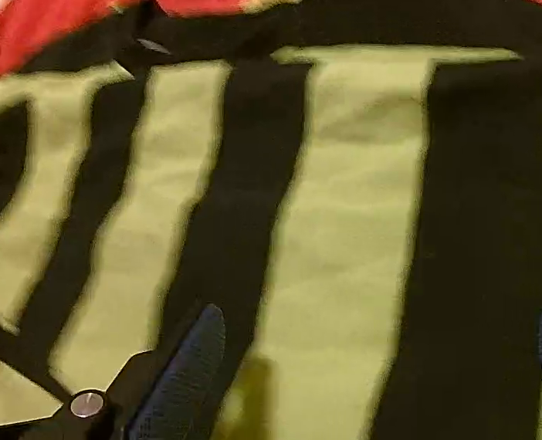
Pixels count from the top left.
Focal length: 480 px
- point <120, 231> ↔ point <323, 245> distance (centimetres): 9.3
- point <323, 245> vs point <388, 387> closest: point <388, 387>
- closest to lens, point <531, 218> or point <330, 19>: point <531, 218>
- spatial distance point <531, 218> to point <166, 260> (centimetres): 12.6
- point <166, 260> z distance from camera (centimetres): 17.5
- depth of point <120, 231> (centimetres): 19.3
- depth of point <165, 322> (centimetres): 16.2
